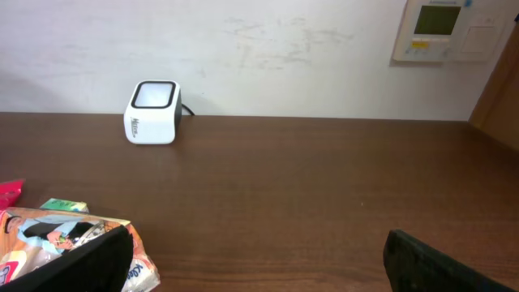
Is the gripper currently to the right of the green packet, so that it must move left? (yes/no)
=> Yes.
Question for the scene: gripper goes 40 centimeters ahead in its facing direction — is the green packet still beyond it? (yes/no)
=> No.
